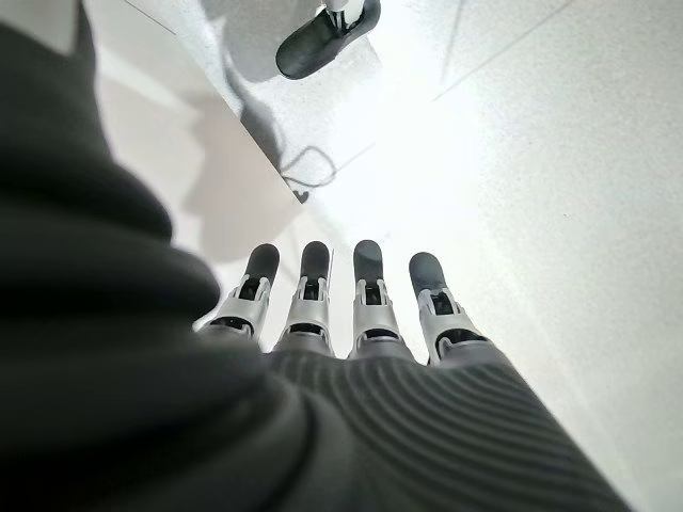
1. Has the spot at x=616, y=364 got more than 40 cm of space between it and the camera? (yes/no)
Yes
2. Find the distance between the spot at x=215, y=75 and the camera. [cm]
52.7 cm
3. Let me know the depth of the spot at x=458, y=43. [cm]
50.3 cm
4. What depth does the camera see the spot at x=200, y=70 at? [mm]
511 mm
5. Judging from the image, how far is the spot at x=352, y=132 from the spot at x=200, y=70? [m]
0.266 m
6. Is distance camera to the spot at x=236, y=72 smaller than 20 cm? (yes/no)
No
